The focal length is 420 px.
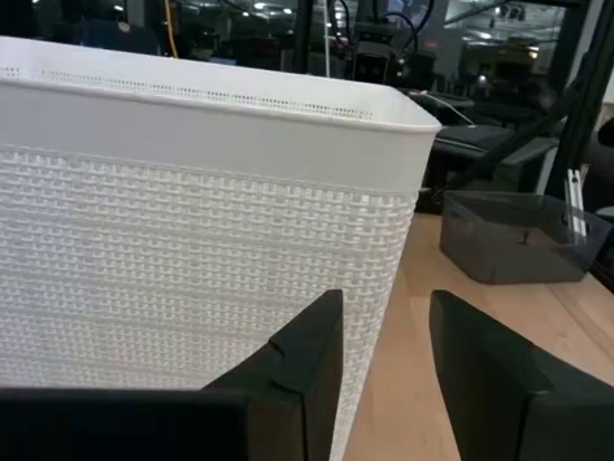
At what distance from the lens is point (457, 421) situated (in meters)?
0.084

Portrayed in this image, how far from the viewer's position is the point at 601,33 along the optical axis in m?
0.597

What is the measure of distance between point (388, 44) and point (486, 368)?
531mm

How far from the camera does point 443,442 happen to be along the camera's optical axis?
0.794ft

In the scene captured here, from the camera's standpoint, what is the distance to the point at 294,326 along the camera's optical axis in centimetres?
8.2

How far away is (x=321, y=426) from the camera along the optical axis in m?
0.073

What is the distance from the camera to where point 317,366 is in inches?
2.60

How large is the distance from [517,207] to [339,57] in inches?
12.81

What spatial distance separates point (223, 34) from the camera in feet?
7.444

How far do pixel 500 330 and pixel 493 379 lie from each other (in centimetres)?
1.3

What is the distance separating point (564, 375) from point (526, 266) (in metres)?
0.437

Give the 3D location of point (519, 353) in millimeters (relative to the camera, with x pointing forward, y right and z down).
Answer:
(68, 36, 21)

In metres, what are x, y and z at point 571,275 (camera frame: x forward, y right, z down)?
(0.452, 0.303, 0.052)

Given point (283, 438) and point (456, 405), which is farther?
point (456, 405)

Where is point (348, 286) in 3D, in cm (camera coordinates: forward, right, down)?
(16.8, 1.7, 2.2)

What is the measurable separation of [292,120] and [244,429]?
0.118 metres

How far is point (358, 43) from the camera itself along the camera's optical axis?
52.9cm

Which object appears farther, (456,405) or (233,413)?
(456,405)

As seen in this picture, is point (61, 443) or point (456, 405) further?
point (456, 405)

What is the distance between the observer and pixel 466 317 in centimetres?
8.4
